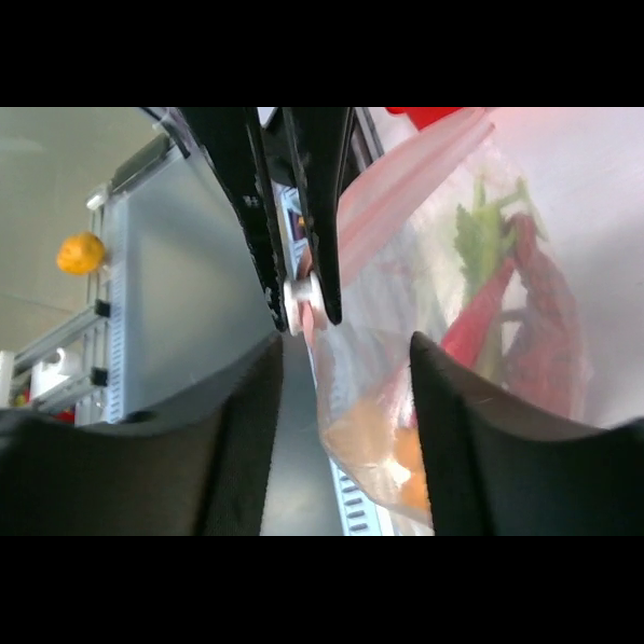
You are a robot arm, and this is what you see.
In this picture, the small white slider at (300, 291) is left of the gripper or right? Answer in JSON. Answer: {"value": "left"}
